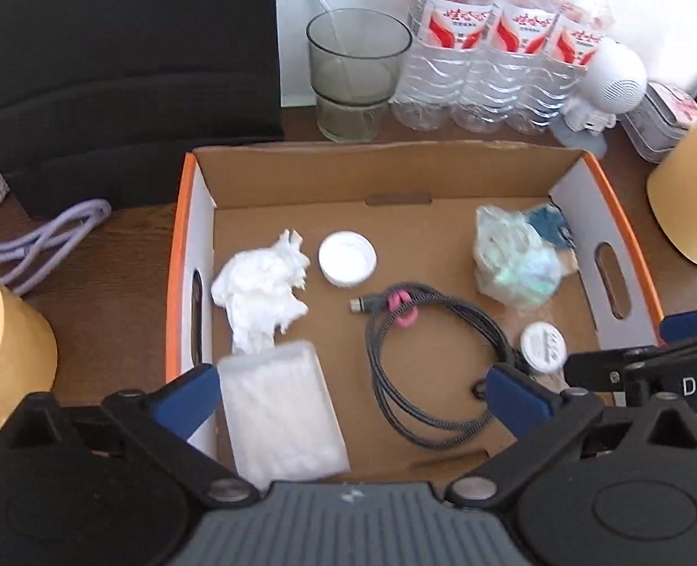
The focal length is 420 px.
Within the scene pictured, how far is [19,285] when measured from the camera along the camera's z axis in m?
0.287

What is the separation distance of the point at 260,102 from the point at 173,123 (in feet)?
0.223

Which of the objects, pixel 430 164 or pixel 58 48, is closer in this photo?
pixel 58 48

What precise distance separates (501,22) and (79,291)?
416 millimetres

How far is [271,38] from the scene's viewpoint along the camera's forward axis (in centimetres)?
21.8

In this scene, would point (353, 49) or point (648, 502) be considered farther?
point (353, 49)

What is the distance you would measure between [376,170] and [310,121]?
118mm

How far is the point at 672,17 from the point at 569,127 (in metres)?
0.207

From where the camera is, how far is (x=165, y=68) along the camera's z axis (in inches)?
8.93

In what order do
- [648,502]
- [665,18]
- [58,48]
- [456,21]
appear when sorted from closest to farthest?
1. [648,502]
2. [58,48]
3. [456,21]
4. [665,18]

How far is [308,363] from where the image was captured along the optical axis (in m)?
0.252

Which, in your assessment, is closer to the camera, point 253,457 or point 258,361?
point 253,457

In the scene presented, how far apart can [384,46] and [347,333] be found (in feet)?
0.796

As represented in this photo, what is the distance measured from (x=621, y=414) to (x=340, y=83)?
1.012 ft

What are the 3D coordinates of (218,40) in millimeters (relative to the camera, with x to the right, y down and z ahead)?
(-80, -146, 215)

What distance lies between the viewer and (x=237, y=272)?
0.921ft

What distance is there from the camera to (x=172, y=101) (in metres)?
0.253

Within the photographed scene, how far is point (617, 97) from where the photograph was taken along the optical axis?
13.20 inches

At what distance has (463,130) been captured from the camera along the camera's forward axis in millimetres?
409

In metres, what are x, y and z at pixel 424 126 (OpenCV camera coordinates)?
(0.076, -0.157, 0.396)

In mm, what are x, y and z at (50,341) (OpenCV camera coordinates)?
(-232, 48, 265)

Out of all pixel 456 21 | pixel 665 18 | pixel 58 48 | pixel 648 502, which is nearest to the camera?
pixel 648 502

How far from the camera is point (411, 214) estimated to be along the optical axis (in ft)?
1.152
